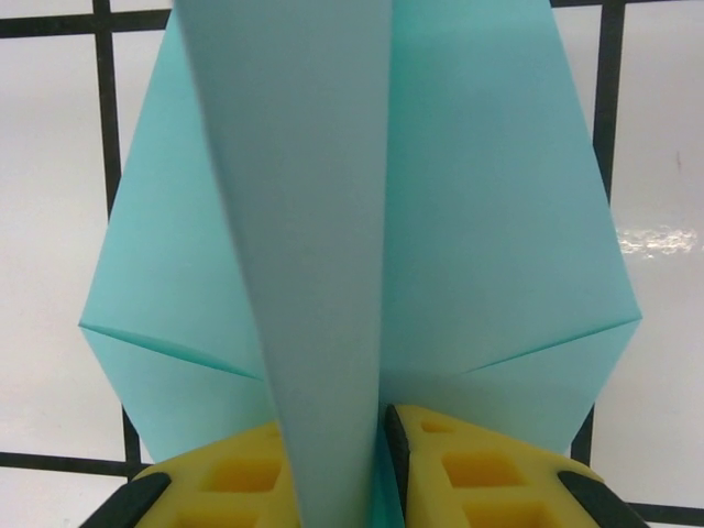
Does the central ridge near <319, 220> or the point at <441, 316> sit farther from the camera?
The point at <441, 316> is the farther one.

